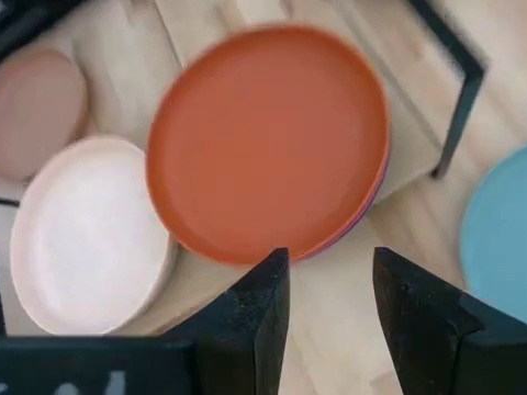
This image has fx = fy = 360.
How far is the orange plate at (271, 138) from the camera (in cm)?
29.7
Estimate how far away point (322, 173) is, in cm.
27.6
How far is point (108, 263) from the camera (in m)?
0.355
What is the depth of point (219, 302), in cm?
7.1
